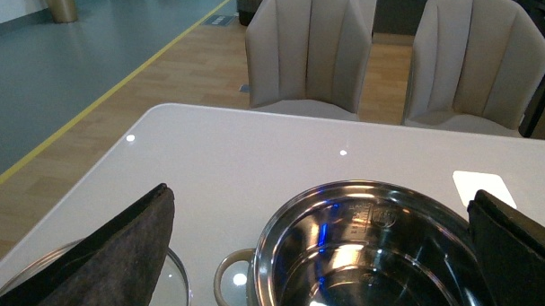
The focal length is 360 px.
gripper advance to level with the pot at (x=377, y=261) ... 20.4 cm.
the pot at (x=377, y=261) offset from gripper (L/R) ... Right 9.9 cm.
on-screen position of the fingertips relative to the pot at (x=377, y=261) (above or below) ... Above.
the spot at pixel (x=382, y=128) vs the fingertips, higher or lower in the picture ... Higher.
